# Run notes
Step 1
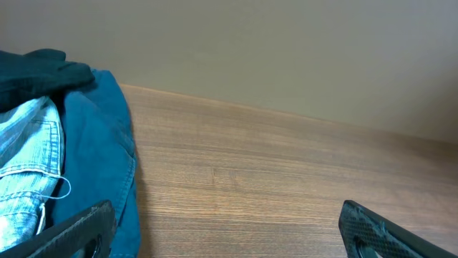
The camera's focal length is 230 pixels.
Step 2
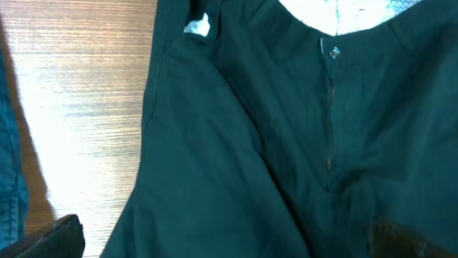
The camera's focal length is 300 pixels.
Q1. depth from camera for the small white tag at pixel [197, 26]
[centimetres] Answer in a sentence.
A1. That's 31.7 centimeters.

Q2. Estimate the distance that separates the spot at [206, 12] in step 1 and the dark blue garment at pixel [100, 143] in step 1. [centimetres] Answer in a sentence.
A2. They're about 36.8 centimeters apart.

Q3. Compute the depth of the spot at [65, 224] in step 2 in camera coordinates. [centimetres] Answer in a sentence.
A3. It's 8.6 centimeters away.

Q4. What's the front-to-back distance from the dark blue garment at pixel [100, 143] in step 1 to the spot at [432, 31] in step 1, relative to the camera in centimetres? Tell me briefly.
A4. by 30.5 centimeters

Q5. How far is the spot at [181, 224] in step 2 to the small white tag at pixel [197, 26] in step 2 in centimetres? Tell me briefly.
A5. Somewhere around 20.9 centimeters.

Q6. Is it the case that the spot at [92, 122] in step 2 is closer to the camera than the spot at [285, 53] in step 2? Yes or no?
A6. Yes

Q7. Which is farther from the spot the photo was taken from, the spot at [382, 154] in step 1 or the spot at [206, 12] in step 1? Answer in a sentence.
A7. The spot at [382, 154] in step 1 is the farther one.

